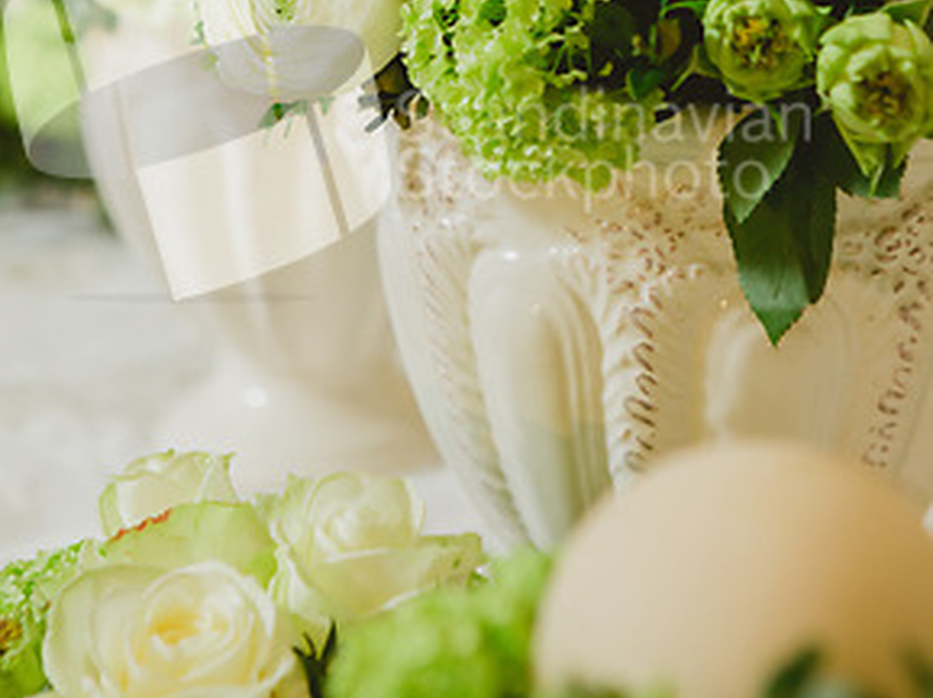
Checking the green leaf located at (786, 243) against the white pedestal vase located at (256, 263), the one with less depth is the green leaf.
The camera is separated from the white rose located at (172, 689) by 63 centimetres.
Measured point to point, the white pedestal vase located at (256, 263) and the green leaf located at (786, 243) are 26 centimetres apart.
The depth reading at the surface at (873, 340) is 74 centimetres.
